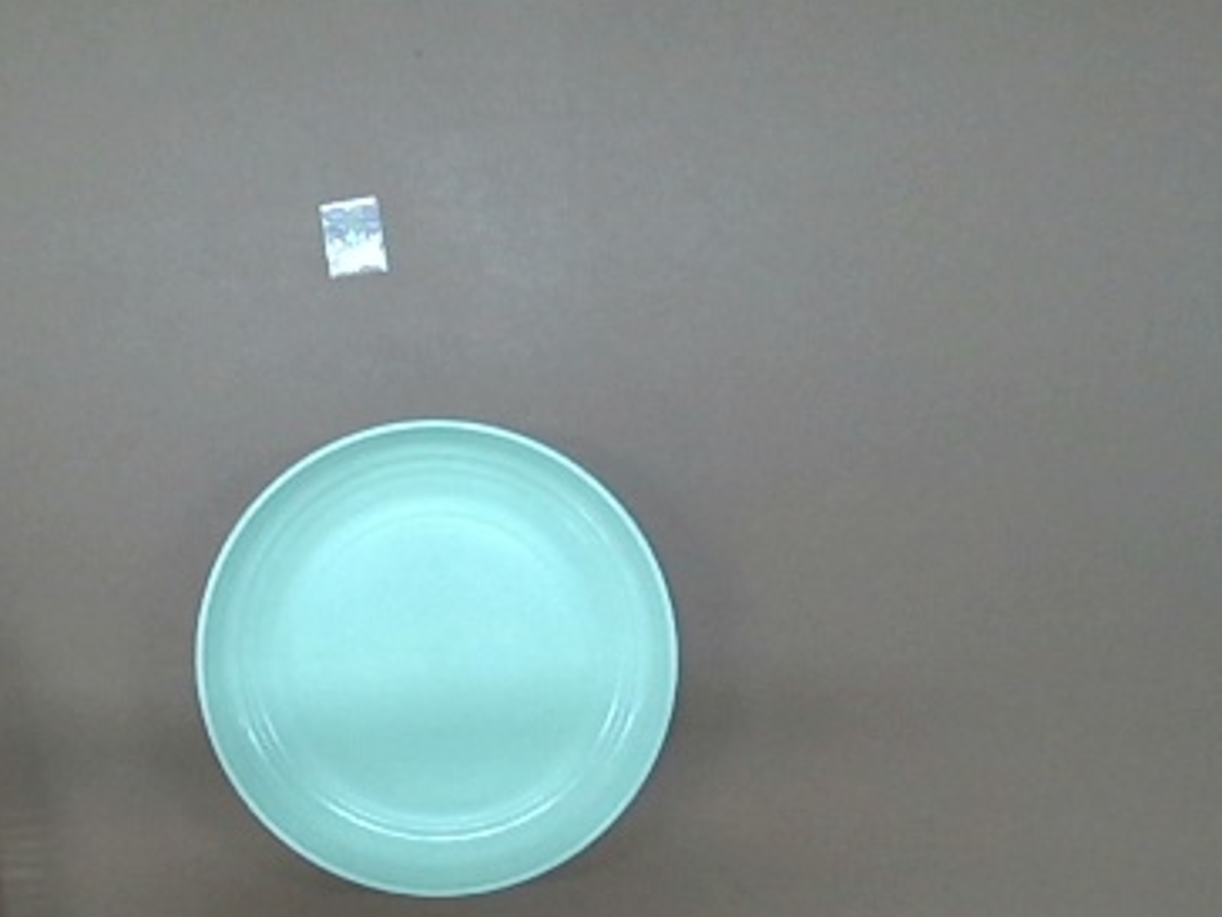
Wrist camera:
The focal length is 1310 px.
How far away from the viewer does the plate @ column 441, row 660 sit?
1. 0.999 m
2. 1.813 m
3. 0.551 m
3.
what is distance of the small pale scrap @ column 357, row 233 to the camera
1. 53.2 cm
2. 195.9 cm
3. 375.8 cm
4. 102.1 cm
1.
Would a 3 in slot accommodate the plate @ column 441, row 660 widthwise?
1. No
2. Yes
1.
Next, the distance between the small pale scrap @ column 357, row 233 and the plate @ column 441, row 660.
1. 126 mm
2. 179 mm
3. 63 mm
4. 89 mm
2.
